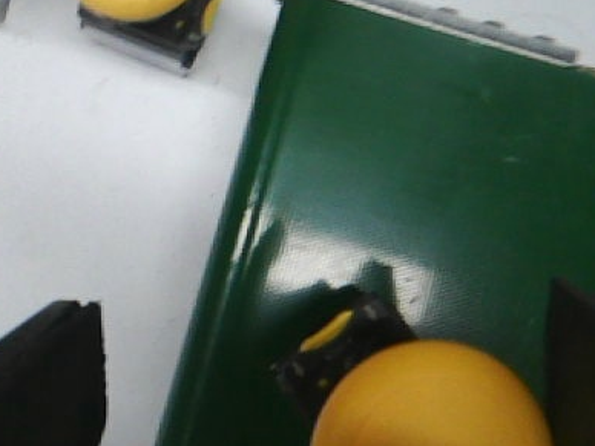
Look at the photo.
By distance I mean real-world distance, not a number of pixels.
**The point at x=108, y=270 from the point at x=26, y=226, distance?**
3.0 cm

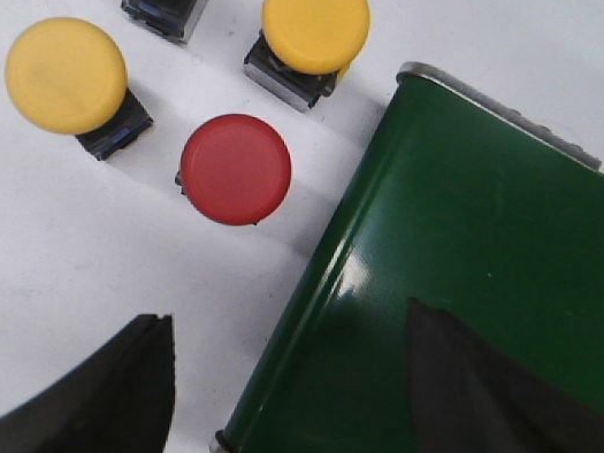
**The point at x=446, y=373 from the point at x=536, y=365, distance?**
12.9 cm

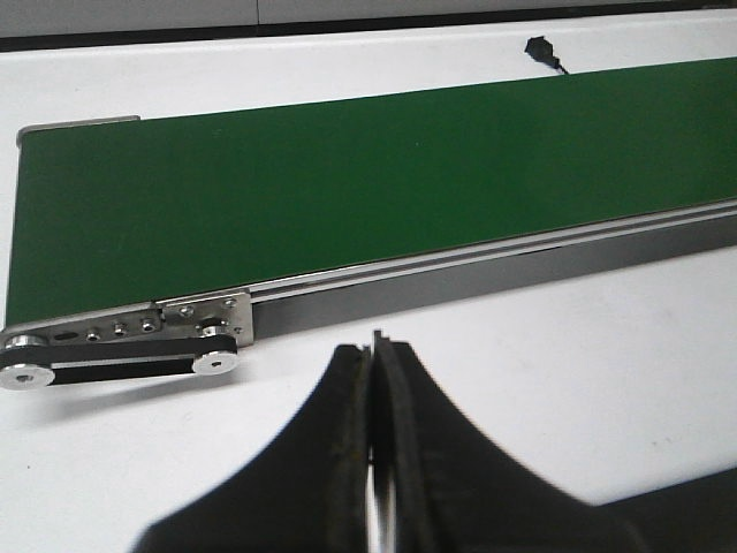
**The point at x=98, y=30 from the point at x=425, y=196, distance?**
38.3 cm

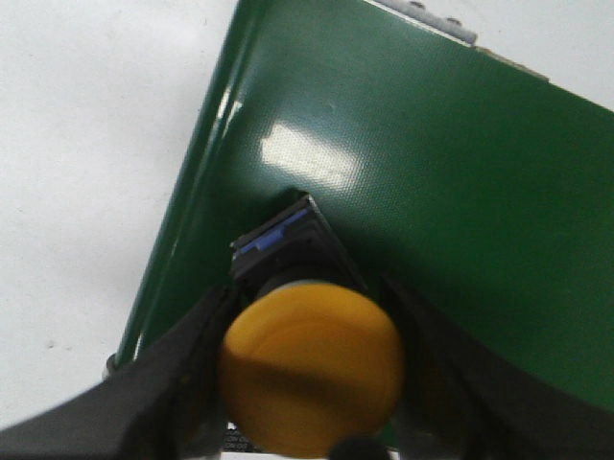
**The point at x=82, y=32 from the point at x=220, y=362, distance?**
18.0 cm

